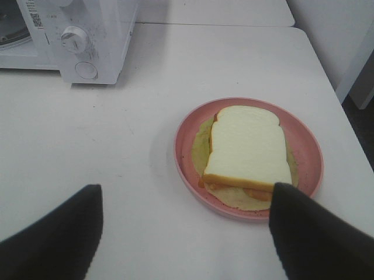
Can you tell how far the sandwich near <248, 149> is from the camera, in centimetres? 38 cm
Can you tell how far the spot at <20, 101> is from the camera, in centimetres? 50 cm
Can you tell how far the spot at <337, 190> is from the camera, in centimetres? 40 cm
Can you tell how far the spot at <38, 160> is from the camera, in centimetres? 42 cm
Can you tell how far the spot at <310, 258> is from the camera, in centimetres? 9 cm
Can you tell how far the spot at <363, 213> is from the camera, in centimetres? 38 cm
